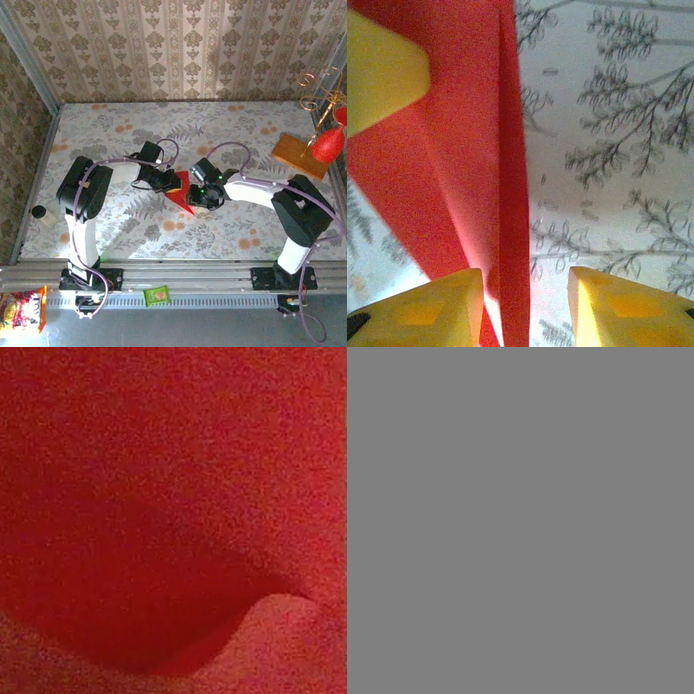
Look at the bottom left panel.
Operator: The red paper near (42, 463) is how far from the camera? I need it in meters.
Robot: 0.065 m.
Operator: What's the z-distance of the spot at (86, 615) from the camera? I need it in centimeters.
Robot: 7.2 cm.
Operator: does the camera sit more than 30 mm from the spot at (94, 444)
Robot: Yes.
